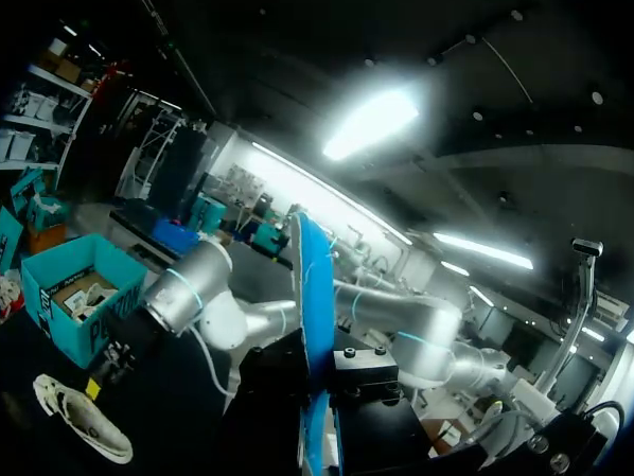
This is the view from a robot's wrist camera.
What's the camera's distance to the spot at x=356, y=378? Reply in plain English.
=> The depth is 0.2 ft.
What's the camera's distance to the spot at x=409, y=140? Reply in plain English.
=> The depth is 8.6 ft.
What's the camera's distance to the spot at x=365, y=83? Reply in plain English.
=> The depth is 7.2 ft.
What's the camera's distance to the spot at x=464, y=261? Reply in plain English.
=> The depth is 17.2 ft.
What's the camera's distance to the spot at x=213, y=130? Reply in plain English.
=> The depth is 18.0 ft.
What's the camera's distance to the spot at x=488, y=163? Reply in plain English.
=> The depth is 6.1 ft.
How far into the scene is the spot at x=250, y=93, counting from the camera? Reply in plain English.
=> Somewhere near 13.6 ft.
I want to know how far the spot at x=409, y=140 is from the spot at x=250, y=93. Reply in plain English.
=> My estimate is 12.0 ft.
